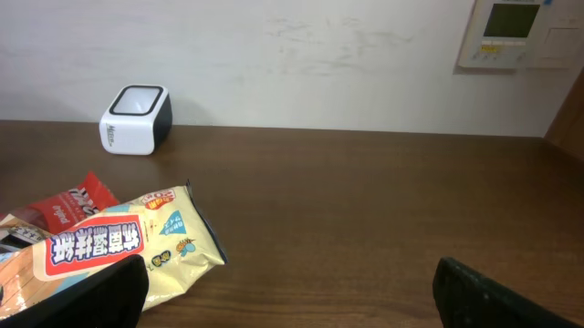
Side offset from my fingertips to the red bag near (59, 210)? Use millimeters.
Answer:
250mm to the left
Along the approach axis, how far is the red bag near (59, 210) ahead of the jaws? Use millimeters.
Answer:
194mm
What lateral offset separates the yellow chip bag near (155, 227) from the gripper's fingertips? Use millimeters.
Answer:
133mm to the left
For this image, determine the depth of the yellow chip bag near (155, 227). Use millimeters.
Answer:
290mm
